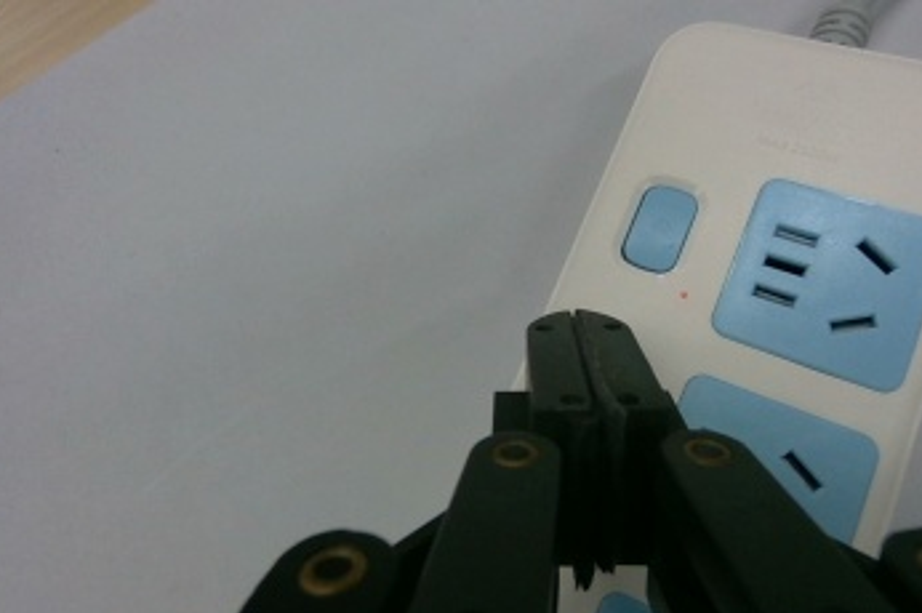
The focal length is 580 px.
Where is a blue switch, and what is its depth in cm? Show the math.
Location: (659, 225)
Edge pixels: (643, 266), (675, 187)
Size in the image = √((675 − 643)² + (266 − 187)²) = 85 px
Actual size ≈ 1.8 cm
Depth = focal length × actual size / size in the image = 580 × 1.8 / 85 = 12.3 cm
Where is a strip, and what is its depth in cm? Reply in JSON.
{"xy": [816, 147], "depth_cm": 11.4}
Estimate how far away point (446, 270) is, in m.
0.160
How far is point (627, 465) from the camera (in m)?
0.076
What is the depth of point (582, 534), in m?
0.079
